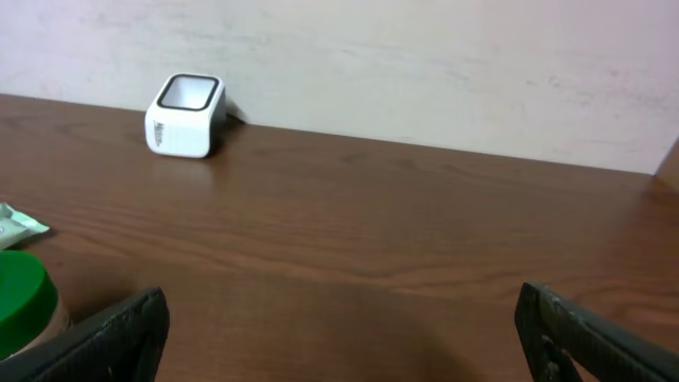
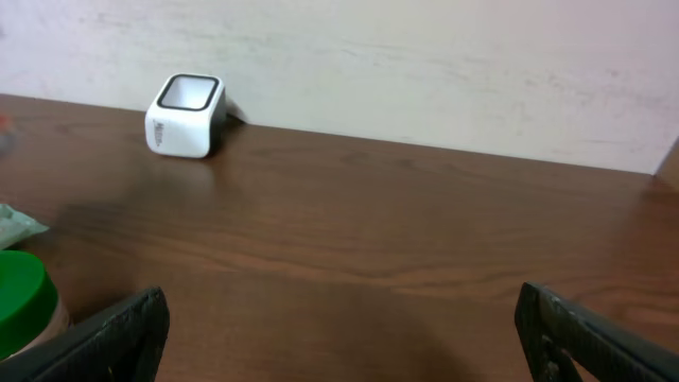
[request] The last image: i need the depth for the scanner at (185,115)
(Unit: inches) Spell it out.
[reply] eighteen inches
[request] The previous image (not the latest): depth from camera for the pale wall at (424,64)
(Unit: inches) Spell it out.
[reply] twenty-one inches
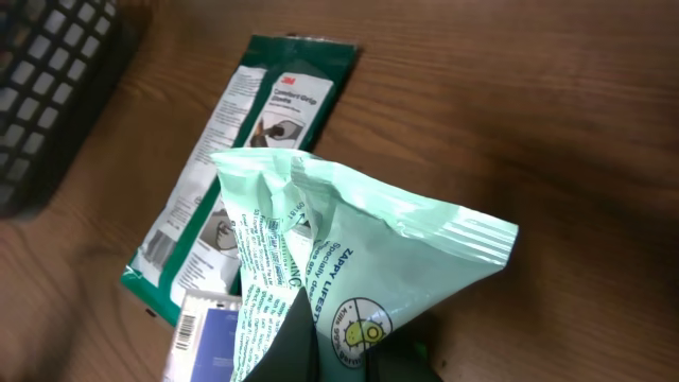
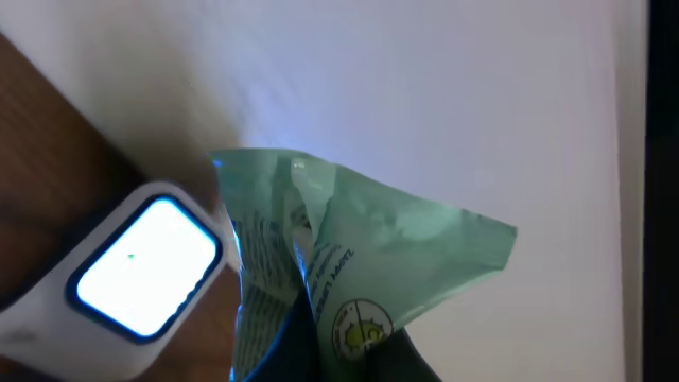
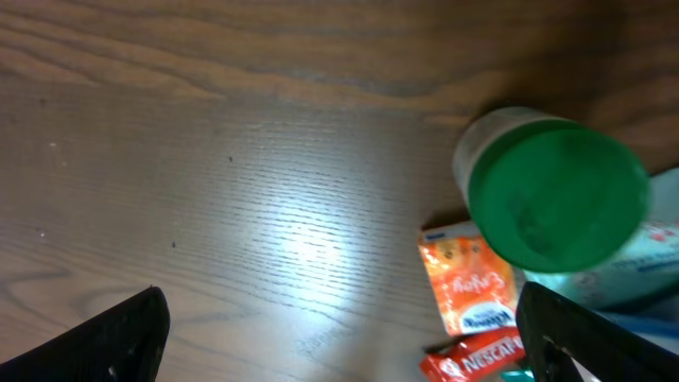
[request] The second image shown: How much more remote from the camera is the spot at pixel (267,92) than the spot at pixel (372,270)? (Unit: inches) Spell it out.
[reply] nine inches
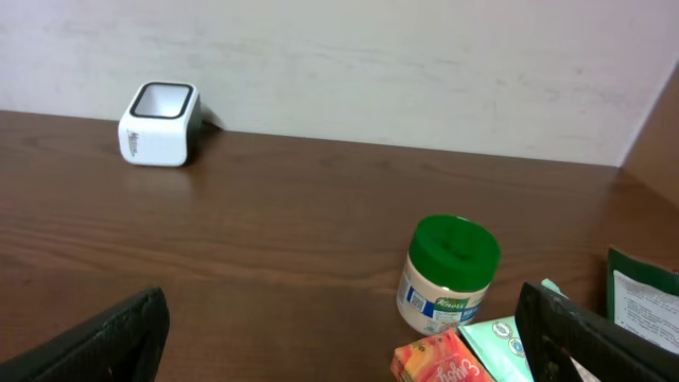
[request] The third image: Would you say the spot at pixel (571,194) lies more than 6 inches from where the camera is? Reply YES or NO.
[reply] YES
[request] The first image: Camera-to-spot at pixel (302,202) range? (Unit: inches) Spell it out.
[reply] seventeen inches
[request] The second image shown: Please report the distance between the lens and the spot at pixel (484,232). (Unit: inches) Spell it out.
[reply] sixteen inches
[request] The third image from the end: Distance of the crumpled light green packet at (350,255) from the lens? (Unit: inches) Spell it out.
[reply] three inches
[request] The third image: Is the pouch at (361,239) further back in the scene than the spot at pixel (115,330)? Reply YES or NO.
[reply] NO
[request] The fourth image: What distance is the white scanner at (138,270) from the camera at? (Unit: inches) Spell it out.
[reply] nine inches
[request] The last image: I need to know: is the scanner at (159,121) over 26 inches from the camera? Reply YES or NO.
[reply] NO
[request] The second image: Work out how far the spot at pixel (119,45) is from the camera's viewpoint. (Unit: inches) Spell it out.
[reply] twenty-one inches
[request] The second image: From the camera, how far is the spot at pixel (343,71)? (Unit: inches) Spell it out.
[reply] twenty-two inches
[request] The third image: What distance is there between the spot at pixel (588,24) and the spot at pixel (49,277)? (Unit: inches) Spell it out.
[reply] twenty-four inches
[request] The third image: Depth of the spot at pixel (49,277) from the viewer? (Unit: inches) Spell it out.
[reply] sixteen inches
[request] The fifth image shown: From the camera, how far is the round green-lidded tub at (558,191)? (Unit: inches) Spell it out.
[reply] six inches
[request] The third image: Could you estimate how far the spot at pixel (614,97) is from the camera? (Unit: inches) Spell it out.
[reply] nine inches
